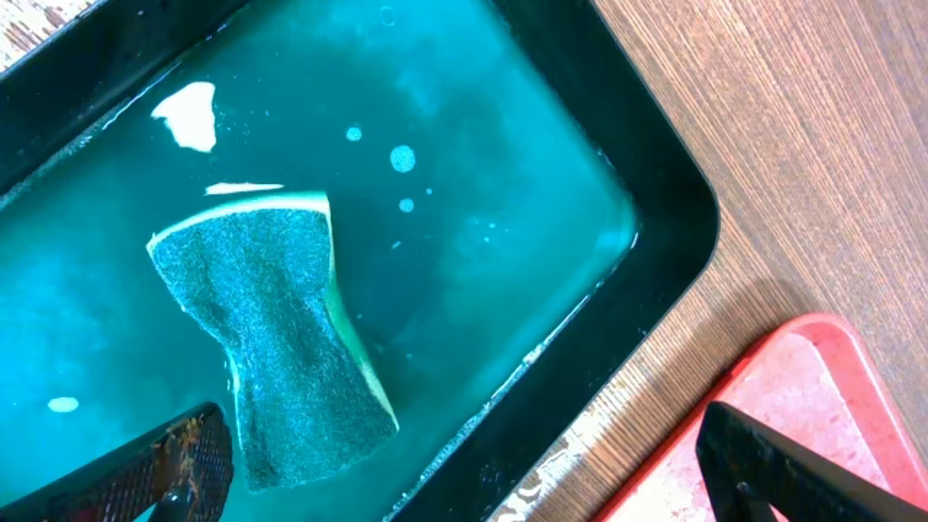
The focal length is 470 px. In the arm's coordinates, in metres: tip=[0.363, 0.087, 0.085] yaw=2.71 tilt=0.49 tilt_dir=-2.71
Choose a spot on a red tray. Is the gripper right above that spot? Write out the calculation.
Red tray: at (804, 383)
Where the gripper would land: (383, 327)
Offset right in the picture ≈ 0.240 m
Offset up in the picture ≈ -0.049 m
Picture right, in the arm's axes = (cos(yaw), sin(yaw)) = (cos(2.71), sin(2.71)) = (-0.908, 0.418)
Picture up, in the arm's axes = (-sin(yaw), cos(yaw)) = (-0.418, -0.908)
Move = offset right * picture right + offset up * picture up = 0.240 * (-0.908, 0.418) + (-0.049) * (-0.418, -0.908) = (-0.197, 0.145) m
Goal = tip + move = (0.363, 0.087) + (-0.197, 0.145) = (0.166, 0.232) m
Length of the move = sqrt((-0.197)^2 + 0.145^2) = 0.245 m
Lined up (within 0.02 m)? 0.245 >= 0.02, so no
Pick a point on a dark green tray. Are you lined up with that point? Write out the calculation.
Dark green tray: at (102, 58)
Where the gripper would land: (383, 327)
Offset right in the picture ≈ -0.081 m
Offset up in the picture ≈ 0.086 m
Picture right, in the arm's axes = (cos(yaw), sin(yaw)) = (cos(2.71), sin(2.71)) = (-0.908, 0.418)
Picture up, in the arm's axes = (-sin(yaw), cos(yaw)) = (-0.418, -0.908)
Move = offset right * picture right + offset up * picture up = -0.081 * (-0.908, 0.418) + 0.086 * (-0.418, -0.908) = (0.038, -0.112) m
Goal = tip + move = (0.363, 0.087) + (0.038, -0.112) = (0.401, -0.025) m
Length of the move = sqrt(0.038^2 + (-0.112)^2) = 0.118 m
Lined up (within 0.02 m)? 0.118 >= 0.02, so no
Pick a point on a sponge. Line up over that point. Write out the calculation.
Sponge: at (242, 258)
Where the gripper would land: (383, 327)
Offset right in the picture ≈ -0.047 m
Offset up in the picture ≈ 0.030 m
Picture right, in the arm's axes = (cos(yaw), sin(yaw)) = (cos(2.71), sin(2.71)) = (-0.908, 0.418)
Picture up, in the arm's axes = (-sin(yaw), cos(yaw)) = (-0.418, -0.908)
Move = offset right * picture right + offset up * picture up = -0.047 * (-0.908, 0.418) + 0.030 * (-0.418, -0.908) = (0.030, -0.047) m
Goal = tip + move = (0.363, 0.087) + (0.030, -0.047) = (0.393, 0.040) m
Length of the move = sqrt(0.030^2 + (-0.047)^2) = 0.056 m
Lined up to begin with (within 0.02 m)? 0.056 >= 0.02, so no
